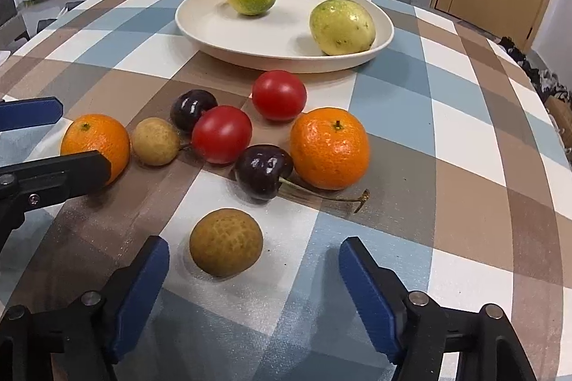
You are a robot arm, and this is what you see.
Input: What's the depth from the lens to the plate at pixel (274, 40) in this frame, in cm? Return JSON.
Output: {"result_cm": 22.9}
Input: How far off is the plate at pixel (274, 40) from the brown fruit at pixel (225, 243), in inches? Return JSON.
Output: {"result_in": 7.5}
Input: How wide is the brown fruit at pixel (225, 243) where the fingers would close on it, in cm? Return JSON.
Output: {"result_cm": 2.8}
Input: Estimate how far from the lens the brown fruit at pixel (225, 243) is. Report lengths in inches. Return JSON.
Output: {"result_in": 4.0}
